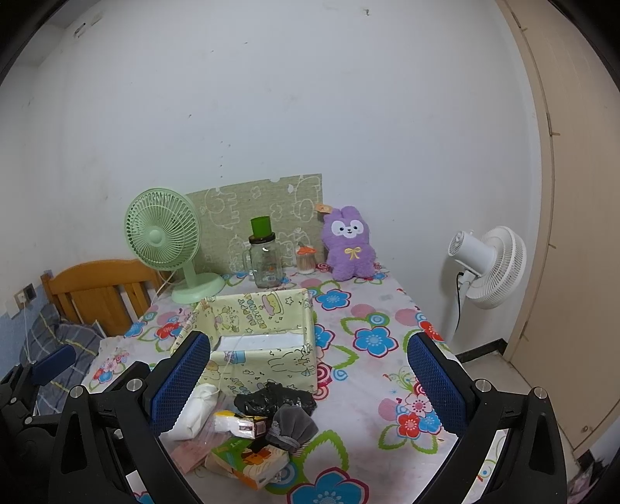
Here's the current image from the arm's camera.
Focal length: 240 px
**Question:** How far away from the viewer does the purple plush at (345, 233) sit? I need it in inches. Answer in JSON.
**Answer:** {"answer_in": 25.2}

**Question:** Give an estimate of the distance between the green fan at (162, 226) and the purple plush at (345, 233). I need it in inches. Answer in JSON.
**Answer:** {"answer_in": 18.4}

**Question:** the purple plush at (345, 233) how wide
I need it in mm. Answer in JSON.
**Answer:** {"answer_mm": 119}

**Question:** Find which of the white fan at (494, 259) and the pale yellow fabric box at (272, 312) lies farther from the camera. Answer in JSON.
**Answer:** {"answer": "white fan"}

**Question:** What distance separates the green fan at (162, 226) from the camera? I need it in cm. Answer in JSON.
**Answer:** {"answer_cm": 47.4}

